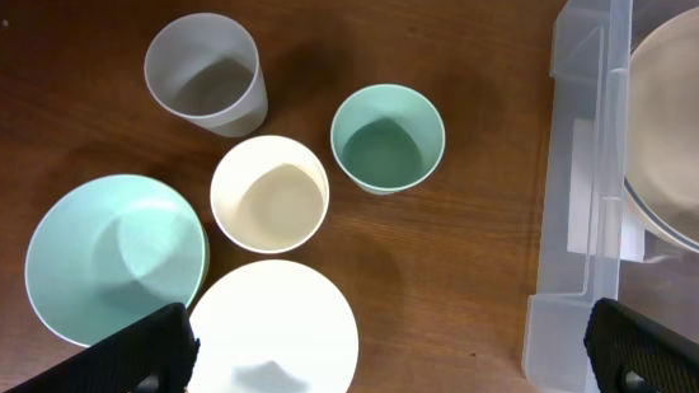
As a diptych made by cutting this image in two, which panel omits the pale green bowl @ x=118, y=244, right or left?
right
Which side of the frame, right or left, holds the pale green bowl @ x=118, y=244?
left
